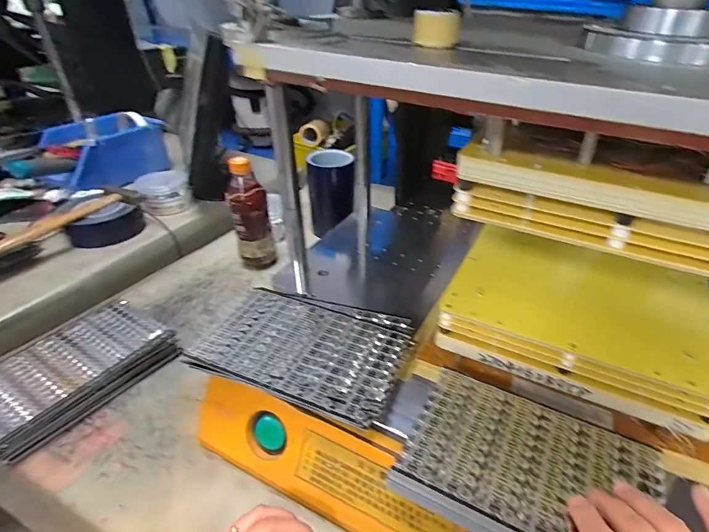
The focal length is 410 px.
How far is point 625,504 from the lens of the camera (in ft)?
0.84

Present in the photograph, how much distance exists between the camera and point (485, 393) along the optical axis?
36.5cm

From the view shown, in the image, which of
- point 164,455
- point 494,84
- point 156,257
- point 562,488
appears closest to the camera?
point 494,84

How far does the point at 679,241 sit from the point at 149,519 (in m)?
0.51

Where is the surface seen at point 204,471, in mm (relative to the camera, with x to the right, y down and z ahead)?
(-155, 217, 450)

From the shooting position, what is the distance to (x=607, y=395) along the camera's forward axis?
339 millimetres

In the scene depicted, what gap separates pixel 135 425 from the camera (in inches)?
19.47

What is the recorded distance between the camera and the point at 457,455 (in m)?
0.32

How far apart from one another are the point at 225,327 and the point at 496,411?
0.931 ft

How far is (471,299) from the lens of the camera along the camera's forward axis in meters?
0.39

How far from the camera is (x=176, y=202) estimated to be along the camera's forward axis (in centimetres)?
92.5

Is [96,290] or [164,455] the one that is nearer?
[164,455]

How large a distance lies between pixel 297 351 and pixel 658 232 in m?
0.32

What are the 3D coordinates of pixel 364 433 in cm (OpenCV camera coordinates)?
(1.0, 15.1, 36.8)

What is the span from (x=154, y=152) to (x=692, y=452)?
3.955 ft

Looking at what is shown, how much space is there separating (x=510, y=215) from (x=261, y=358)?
0.874ft

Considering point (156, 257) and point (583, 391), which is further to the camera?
point (156, 257)

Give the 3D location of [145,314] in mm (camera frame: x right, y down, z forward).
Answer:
(-301, 72, 635)

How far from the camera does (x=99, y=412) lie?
0.51m

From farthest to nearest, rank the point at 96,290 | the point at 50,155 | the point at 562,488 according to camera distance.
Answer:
the point at 50,155 > the point at 96,290 > the point at 562,488

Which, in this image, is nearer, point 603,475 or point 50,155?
point 603,475

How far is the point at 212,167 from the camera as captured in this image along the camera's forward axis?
0.93 metres

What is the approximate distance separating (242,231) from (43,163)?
53.7cm
